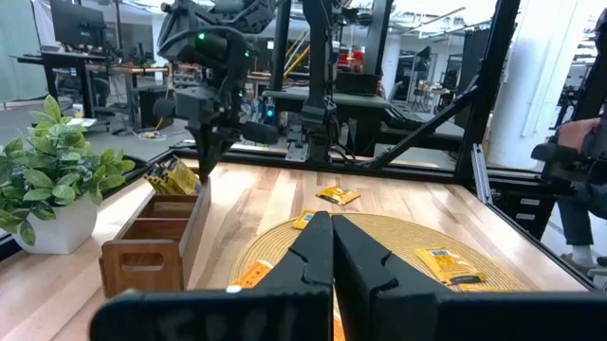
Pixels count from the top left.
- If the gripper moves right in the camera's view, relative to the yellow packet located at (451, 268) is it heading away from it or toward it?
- toward it
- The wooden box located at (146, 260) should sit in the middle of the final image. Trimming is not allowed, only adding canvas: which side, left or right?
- left
